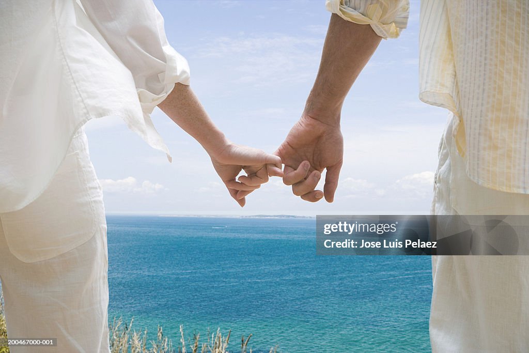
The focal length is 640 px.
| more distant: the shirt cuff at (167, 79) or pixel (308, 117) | Pixel (308, 117) |
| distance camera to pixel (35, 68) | 1.14 metres |
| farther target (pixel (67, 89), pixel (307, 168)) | Pixel (307, 168) |
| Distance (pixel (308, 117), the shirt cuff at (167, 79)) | 0.66 metres |
